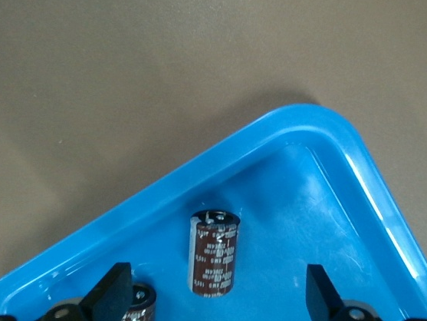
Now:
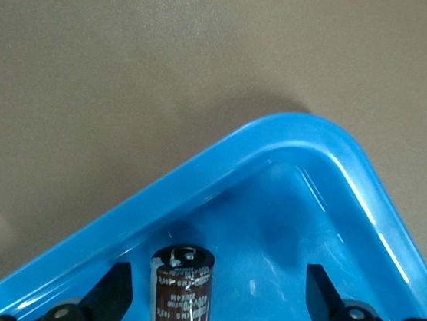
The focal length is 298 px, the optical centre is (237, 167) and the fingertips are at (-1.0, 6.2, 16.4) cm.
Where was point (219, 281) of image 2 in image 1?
[242, 239]
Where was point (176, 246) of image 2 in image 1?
[209, 210]
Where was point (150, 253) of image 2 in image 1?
[188, 215]
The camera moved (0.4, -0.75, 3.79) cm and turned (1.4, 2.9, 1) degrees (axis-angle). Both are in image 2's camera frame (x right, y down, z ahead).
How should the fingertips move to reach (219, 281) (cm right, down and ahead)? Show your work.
Match in image 1: (242, 239)
Lens distortion: small
Without the rotation = (242, 239) rotated by (-1.4, -2.9, -1) degrees = (228, 247)
Parallax in y = 247 - 281 = -34 px
Pixels from centre = 247 - 167 = 80 px
Depth = (focal length × move down - pixels from centre × move ahead) / parallax = (298 × (-0.75) - 80 × 3.79) / (-34) = (-223.5 - 303.2) / (-34) = -526.7 / (-34) = 15.5 cm
Right of the camera = (x - centre x) × depth / focal length = (219 - 237) × 15.5 / 298 = -0.9 cm
Down from the camera = (y - centre y) × depth / focal length = (281 - 167) × 15.5 / 298 = 5.9 cm
Offset = (right, down, depth) - fingertips = (-0.9, 5.9, 15.5) - (-1.0, 6.2, 16.4) = (0.1, -0.3, -0.9) cm
Between the fingers? yes
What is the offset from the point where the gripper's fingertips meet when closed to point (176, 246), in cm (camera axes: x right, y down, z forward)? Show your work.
Match in image 1: (209, 210)
Lens distortion: small
Without the rotation = (209, 210) rotated by (-1.4, -2.9, -1) degrees = (194, 218)
Parallax in y = 218 - 246 = -28 px
Pixels from centre = 218 - 167 = 51 px
Depth = (focal length × move down - pixels from centre × move ahead) / parallax = (298 × (-0.75) - 51 × 3.79) / (-28) = (-223.5 - 193.29) / (-28) = -416.79 / (-28) = 14.9 cm
Right of the camera = (x - centre x) × depth / focal length = (176 - 237) × 14.9 / 298 = -3.0 cm
Down from the camera = (y - centre y) × depth / focal length = (246 - 167) × 14.9 / 298 = 4.0 cm
Offset = (right, down, depth) - fingertips = (-3.0, 4.0, 14.9) - (-1.0, 6.2, 16.4) = (-2.0, -2.2, -1.5) cm
Between the fingers? no
